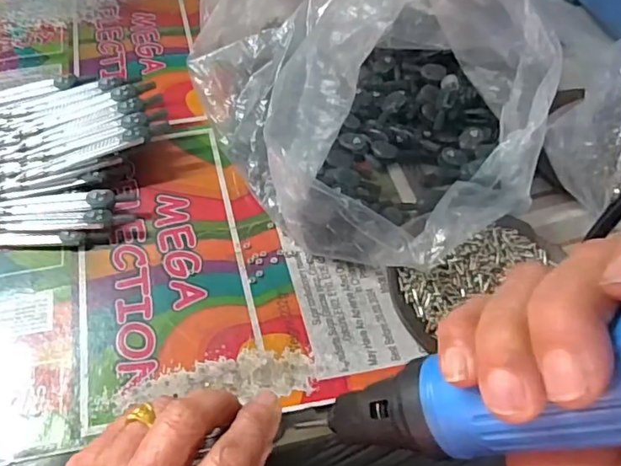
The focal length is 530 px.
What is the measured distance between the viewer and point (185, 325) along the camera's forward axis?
0.32m

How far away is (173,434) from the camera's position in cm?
20.6

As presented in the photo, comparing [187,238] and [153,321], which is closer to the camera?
[153,321]

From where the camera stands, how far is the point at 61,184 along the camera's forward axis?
1.161 feet

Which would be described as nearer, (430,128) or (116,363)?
(116,363)

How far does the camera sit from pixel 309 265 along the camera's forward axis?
356mm

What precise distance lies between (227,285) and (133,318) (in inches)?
2.48

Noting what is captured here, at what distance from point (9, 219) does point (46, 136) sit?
0.07 metres

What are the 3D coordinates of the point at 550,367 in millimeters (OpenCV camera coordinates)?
(61, 35, 154)

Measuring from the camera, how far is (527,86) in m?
0.39

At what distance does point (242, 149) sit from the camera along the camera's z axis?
389mm

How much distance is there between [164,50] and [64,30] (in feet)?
0.34

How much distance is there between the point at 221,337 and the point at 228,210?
0.315ft

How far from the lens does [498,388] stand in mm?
161

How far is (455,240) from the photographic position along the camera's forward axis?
13.68 inches

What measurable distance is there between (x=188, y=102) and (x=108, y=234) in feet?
0.47

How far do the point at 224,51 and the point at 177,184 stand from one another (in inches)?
4.36

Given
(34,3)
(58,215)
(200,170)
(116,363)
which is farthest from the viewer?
(34,3)

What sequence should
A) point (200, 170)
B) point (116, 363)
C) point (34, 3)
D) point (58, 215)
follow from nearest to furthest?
1. point (116, 363)
2. point (58, 215)
3. point (200, 170)
4. point (34, 3)

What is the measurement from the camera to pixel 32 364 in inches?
11.67

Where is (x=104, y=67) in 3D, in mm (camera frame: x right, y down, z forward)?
(-183, -147, 443)

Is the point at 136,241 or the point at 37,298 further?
the point at 136,241

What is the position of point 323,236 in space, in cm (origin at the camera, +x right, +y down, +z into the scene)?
(0.7, 0.2, 34.3)
